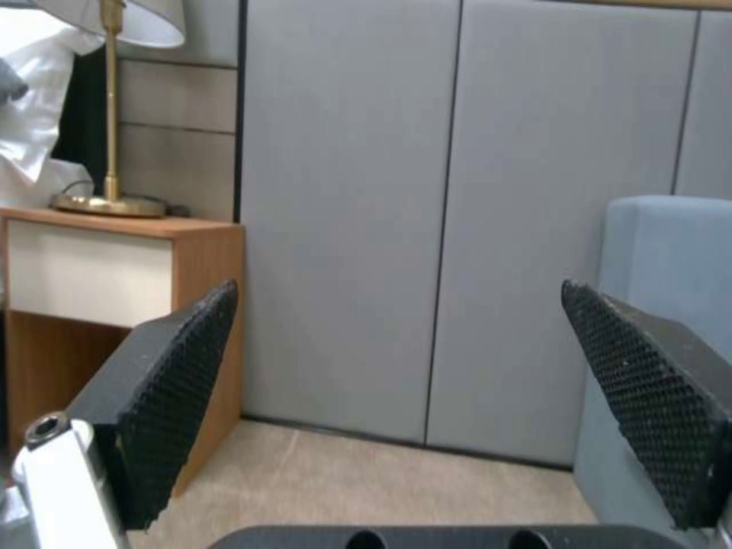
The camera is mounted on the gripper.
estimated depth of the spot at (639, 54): 0.895 meters.
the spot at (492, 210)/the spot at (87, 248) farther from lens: The spot at (492, 210).
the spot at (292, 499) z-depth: 0.864 meters.
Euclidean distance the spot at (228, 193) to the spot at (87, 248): 0.372 meters.
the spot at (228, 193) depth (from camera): 1.057 meters.
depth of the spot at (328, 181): 1.023 meters.
